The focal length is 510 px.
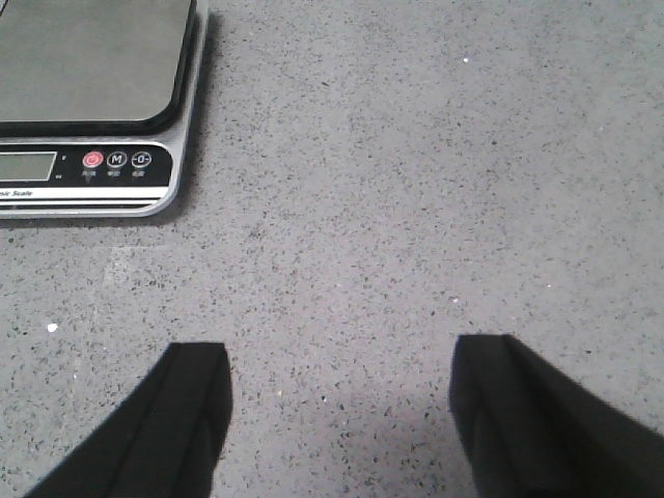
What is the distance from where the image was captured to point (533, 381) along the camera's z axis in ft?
0.292

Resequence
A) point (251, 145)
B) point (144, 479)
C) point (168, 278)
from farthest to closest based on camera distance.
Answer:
point (251, 145) → point (168, 278) → point (144, 479)

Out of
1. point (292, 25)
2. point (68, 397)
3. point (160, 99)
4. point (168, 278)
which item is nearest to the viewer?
point (68, 397)

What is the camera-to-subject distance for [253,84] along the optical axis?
37.5 centimetres

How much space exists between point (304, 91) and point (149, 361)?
21.3 centimetres

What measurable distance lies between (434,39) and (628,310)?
0.241 meters

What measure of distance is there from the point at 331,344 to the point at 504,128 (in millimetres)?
194

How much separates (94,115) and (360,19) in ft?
0.722

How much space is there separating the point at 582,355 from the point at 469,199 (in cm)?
10.9

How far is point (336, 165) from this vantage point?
1.102 ft

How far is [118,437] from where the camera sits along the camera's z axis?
0.078 meters

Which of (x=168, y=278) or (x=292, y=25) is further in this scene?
(x=292, y=25)

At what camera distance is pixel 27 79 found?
0.329 meters

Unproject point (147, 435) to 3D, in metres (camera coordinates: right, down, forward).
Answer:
(-0.028, 0.030, 0.079)

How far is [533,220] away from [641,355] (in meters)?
0.092

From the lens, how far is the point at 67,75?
0.331 meters

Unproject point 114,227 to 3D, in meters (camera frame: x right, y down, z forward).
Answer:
(-0.130, -0.006, 0.313)

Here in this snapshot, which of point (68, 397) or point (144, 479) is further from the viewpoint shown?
point (68, 397)

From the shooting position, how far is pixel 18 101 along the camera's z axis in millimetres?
320

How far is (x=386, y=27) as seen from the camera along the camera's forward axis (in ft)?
1.337

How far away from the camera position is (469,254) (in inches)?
11.82

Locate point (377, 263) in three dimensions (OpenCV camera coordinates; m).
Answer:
(0.028, 0.015, 0.298)
